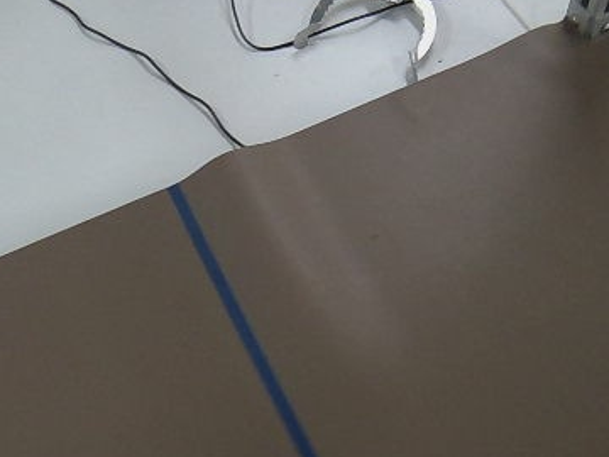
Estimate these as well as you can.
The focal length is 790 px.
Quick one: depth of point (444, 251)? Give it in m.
about 0.579 metres

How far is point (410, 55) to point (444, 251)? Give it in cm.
about 30.0 centimetres

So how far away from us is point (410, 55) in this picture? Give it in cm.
about 81.0 centimetres

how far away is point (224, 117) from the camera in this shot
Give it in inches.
about 31.2 inches

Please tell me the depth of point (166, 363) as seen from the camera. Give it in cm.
about 54.9 centimetres

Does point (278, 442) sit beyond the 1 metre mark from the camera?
no

